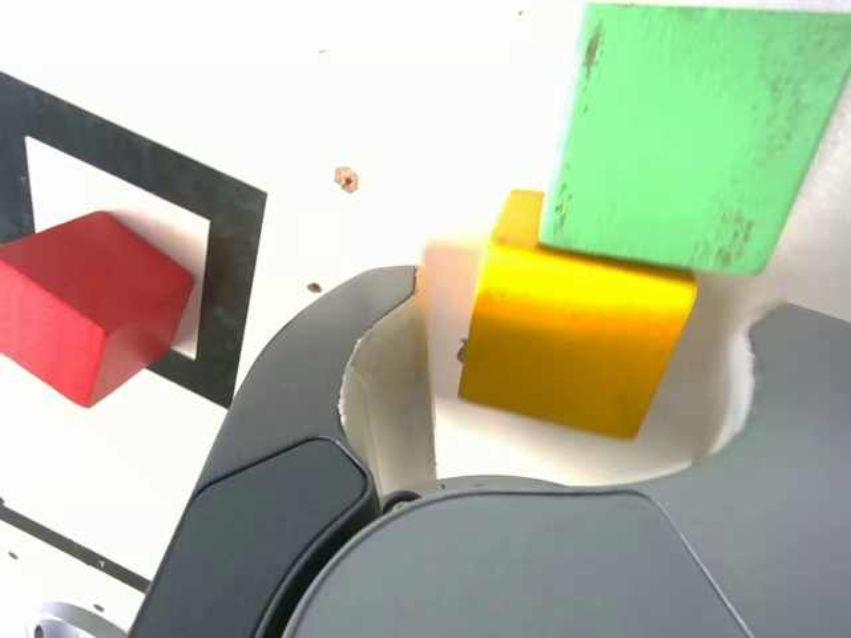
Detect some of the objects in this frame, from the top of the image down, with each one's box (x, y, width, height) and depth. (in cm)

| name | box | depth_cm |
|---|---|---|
| green block | [540, 5, 311, 269] | 8.3 |
| yellow block | [459, 191, 238, 248] | 10.6 |
| red block | [0, 211, 193, 196] | 15.0 |

